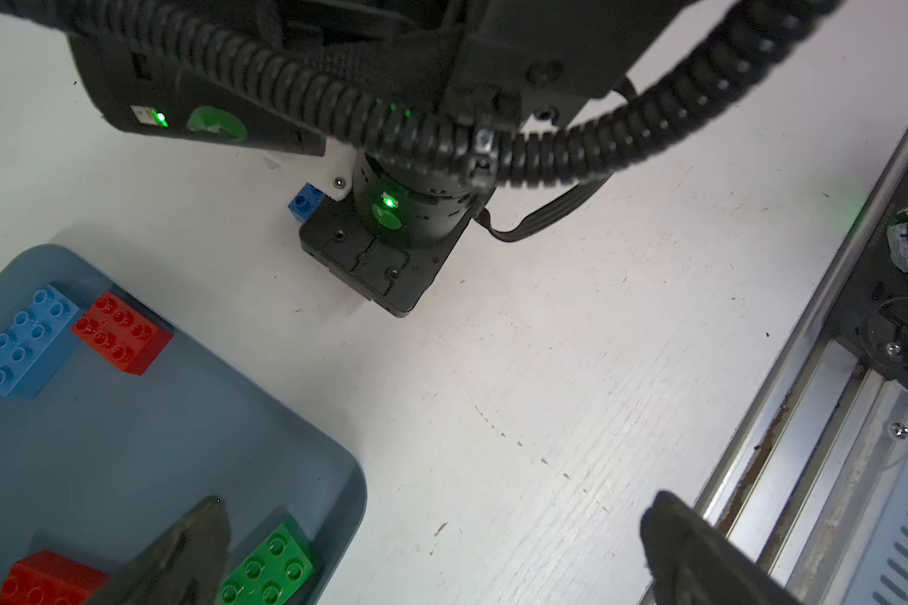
* **fingertip-to-green six-stud brick @ (269, 583) lateral offset:** 0.096 m to the left
* **the red brick @ (122, 332) distance from fingertips:** 0.278 m
* **fingertip approach offset of the green six-stud brick @ (269, 583):** 0.076 m
* **the blue-grey tray @ (106, 459) left or right of hand:** Left
* **the blue-grey tray @ (106, 459) forward offset from the gripper tips along the gripper's axis:** 0.132 m
